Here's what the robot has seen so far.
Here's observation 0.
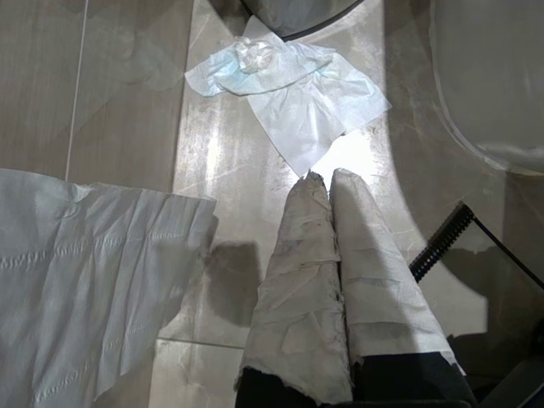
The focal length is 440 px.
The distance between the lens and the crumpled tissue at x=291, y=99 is 24.5 in.
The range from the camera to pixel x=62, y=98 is 13.7 in.
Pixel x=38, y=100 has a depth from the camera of 12.6 in.
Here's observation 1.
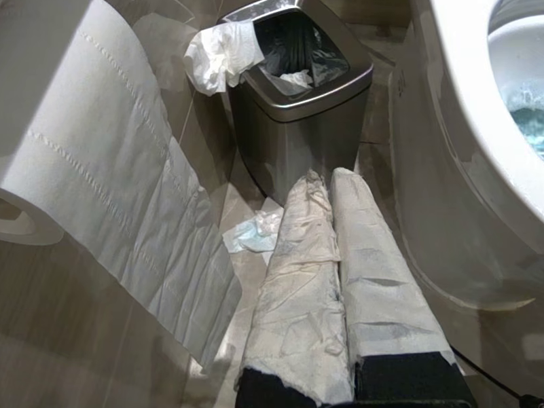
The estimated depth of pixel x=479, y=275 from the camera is 27.2 in.
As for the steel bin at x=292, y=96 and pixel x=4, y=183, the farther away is the steel bin at x=292, y=96.
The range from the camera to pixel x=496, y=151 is 15.5 in.
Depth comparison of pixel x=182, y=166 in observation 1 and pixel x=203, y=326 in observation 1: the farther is pixel x=203, y=326 in observation 1.
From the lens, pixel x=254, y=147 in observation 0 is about 24.7 in away.
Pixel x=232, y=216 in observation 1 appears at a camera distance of 34.8 in.
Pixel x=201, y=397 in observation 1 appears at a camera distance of 27.2 in.
